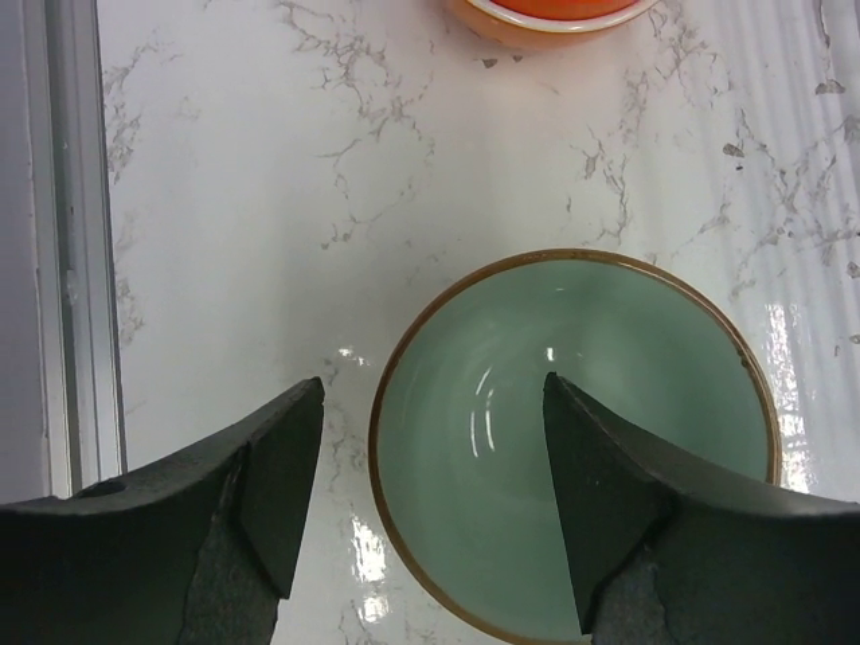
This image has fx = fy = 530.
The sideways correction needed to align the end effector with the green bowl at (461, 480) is 1.0 centimetres to the right.
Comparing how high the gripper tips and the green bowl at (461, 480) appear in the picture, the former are higher.
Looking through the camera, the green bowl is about 17.4 centimetres away.
